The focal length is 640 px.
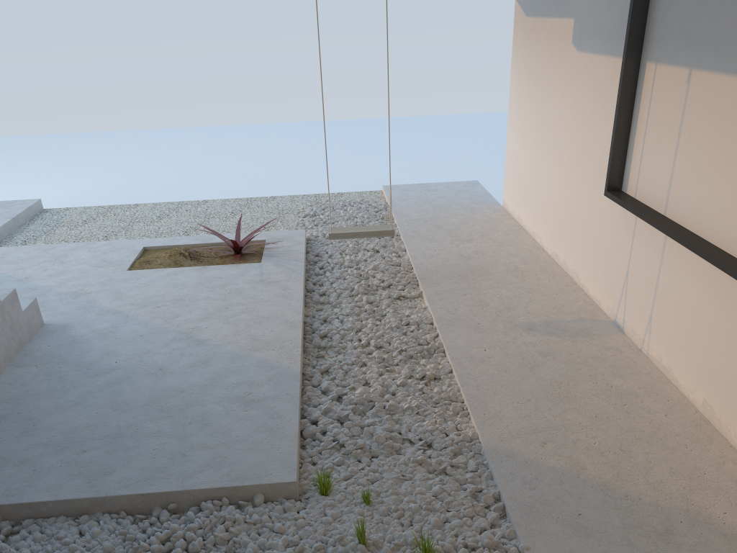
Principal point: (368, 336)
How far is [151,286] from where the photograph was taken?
14.9 ft

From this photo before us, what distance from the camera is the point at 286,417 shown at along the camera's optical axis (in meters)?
3.01

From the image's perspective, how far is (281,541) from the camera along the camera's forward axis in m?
2.39

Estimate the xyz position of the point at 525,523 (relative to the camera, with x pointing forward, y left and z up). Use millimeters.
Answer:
(2430, -599, -713)

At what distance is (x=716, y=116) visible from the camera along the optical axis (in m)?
2.73

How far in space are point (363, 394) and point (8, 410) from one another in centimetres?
176

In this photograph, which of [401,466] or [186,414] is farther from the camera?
[186,414]

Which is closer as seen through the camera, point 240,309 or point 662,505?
point 662,505

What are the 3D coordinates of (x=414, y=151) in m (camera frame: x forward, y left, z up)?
(12.09, -0.87, 3.52)

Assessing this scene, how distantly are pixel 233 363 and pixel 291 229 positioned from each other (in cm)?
274

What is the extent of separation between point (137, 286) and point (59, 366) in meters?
1.12

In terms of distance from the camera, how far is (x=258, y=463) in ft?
8.90

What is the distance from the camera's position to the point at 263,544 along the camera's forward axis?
241 centimetres

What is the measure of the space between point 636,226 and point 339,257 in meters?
2.36

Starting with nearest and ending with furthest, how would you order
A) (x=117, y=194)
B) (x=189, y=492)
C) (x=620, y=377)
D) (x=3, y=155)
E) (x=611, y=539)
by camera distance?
1. (x=611, y=539)
2. (x=189, y=492)
3. (x=620, y=377)
4. (x=117, y=194)
5. (x=3, y=155)

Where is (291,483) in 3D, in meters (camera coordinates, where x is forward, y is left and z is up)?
(2.60, 0.31, -0.60)

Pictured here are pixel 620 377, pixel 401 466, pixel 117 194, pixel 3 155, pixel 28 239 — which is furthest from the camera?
pixel 3 155

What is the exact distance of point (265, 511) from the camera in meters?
2.53

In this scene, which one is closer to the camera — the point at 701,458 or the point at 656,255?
the point at 701,458

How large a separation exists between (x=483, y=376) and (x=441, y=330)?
581 mm

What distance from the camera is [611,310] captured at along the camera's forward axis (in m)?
3.93

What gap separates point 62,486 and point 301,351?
1.42 meters

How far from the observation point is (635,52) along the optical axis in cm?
331
